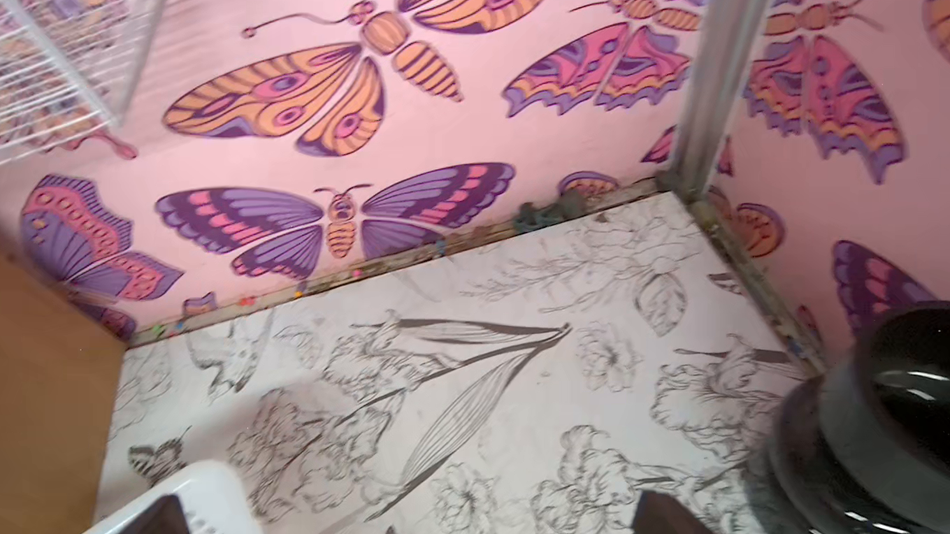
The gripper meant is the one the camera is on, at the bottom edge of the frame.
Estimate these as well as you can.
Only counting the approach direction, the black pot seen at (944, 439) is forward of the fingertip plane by twelve centimetres.
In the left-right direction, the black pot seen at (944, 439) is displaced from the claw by twenty-eight centimetres right.
